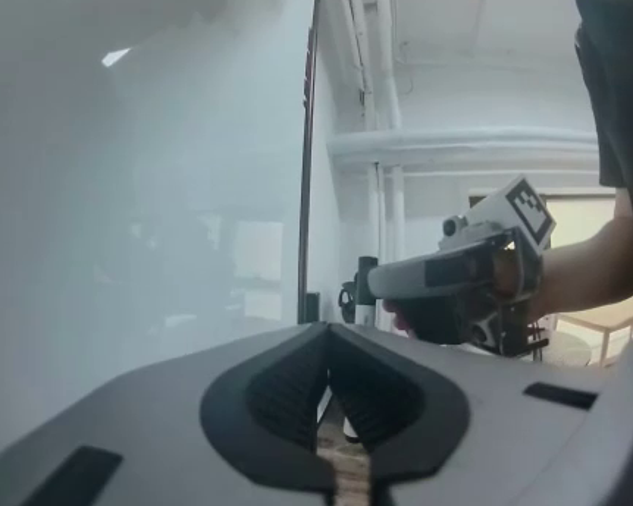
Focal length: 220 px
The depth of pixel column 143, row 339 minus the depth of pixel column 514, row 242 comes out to -60 mm.
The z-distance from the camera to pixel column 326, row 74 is 1447 mm.
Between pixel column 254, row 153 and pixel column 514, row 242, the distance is 223 mm.
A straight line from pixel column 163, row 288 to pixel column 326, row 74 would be 2004 mm long.
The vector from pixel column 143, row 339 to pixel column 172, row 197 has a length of 67 mm.
